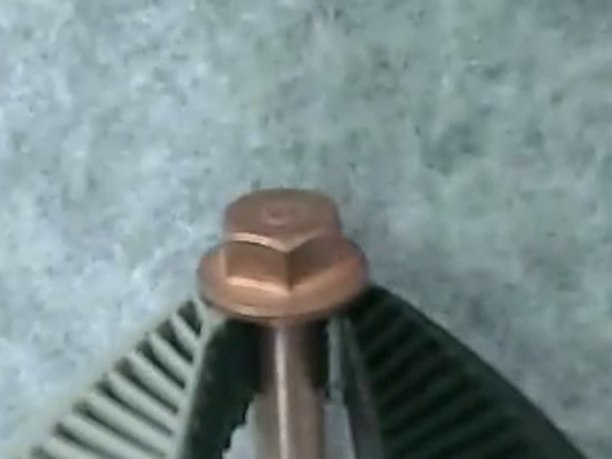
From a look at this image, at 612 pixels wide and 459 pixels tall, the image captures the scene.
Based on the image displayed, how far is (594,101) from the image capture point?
13.0 cm

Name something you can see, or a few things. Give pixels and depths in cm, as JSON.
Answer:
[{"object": "bolt", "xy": [295, 449], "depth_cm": 12.4}]

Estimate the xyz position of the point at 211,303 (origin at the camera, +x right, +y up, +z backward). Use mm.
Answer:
(-12, -9, -117)

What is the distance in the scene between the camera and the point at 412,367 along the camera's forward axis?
0.11 meters

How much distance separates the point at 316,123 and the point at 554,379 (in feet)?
0.17

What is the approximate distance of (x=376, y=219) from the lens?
0.437 ft

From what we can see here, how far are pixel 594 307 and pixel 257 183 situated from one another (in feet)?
0.18

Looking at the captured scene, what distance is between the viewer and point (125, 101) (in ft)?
0.45

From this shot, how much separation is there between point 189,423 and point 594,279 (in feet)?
0.22

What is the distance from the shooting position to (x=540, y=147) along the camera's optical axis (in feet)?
0.43

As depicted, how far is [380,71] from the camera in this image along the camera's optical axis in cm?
13.2

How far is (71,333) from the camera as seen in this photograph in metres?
0.14

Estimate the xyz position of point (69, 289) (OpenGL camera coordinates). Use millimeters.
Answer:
(-35, -9, -138)

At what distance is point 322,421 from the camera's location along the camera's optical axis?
0.410ft
